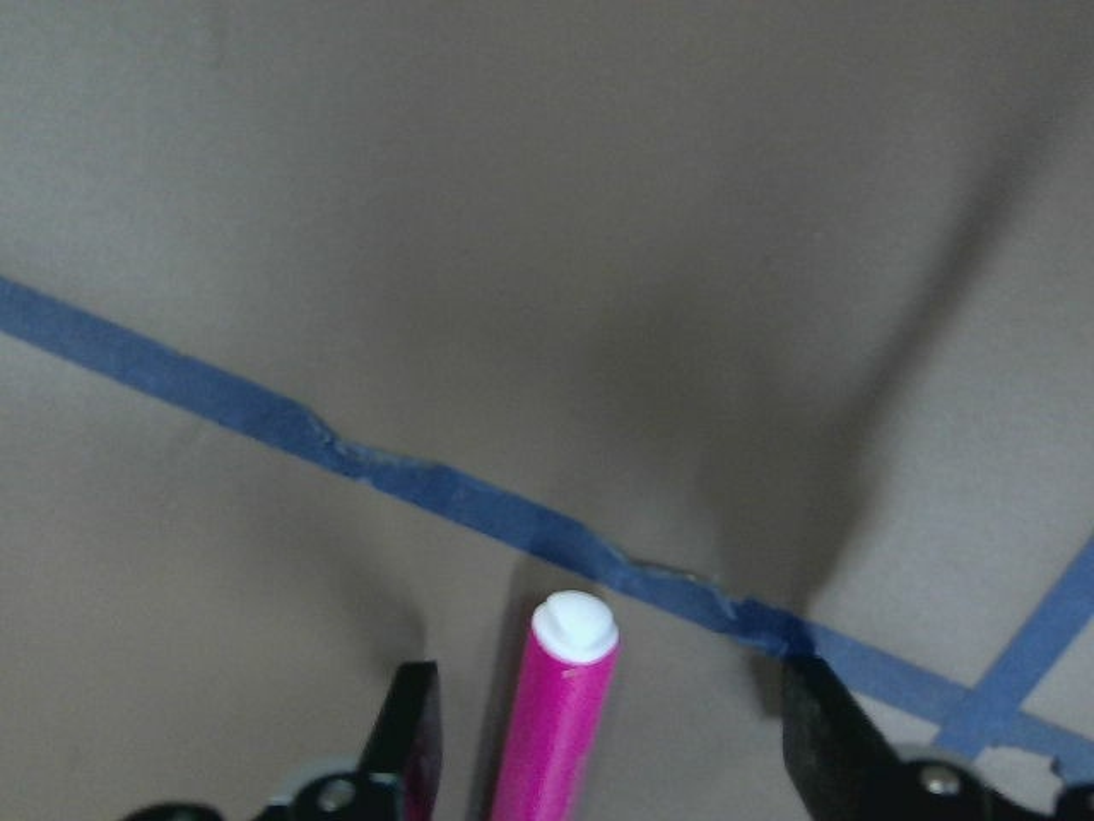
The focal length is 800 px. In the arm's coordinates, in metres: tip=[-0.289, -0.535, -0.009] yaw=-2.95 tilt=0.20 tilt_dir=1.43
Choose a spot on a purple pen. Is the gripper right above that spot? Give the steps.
Purple pen: pixel (571, 649)
Going straight down, the gripper lands at: (609, 696)
Offset right in the picture ≈ -0.007 m
Offset up in the picture ≈ 0.024 m
Picture right, in the arm's axes = (cos(yaw), sin(yaw)) = (cos(-2.95), sin(-2.95)) = (-0.982, -0.190)
Picture up, in the arm's axes = (-sin(yaw), cos(yaw)) = (0.190, -0.982)
Move = offset right × picture right + offset up × picture up = -0.007 × (-0.982, -0.190) + 0.024 × (0.190, -0.982) = (0.011, -0.022) m
Goal = tip + move = (-0.289, -0.535) + (0.011, -0.022) = (-0.278, -0.557) m
Distance to move = √(0.011² + (-0.022)²) = 0.025 m
Lined up (within 0.02 m)? 0.025 ≥ 0.02, so no
